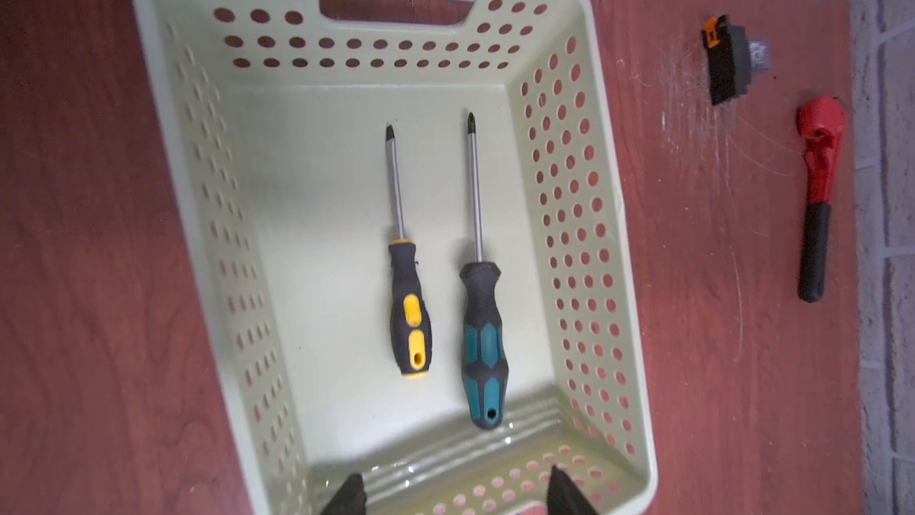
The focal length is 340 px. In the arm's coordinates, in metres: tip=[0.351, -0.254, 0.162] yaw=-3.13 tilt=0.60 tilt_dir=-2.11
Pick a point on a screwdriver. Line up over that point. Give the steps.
Screwdriver: pixel (485, 362)
Spot straight below the gripper: (382, 376)
Gap right in the picture ≈ 0.062 m
Gap up in the picture ≈ 0.010 m
Picture right, in the arm's axes = (cos(yaw), sin(yaw)) = (cos(-3.13), sin(-3.13)) = (-1.000, -0.012)
Picture up, in the arm's axes = (-sin(yaw), cos(yaw)) = (0.012, -1.000)
Move = gap right × picture right + gap up × picture up = 0.062 × (-1.000, -0.012) + 0.010 × (0.012, -1.000) = (-0.062, -0.011) m
New position = tip + move = (0.351, -0.254) + (-0.062, -0.011) = (0.289, -0.265) m
Distance to move = √((-0.062)² + (-0.011)²) = 0.063 m
Lined up before moving (within 0.02 m)? 0.063 ≥ 0.02, so no
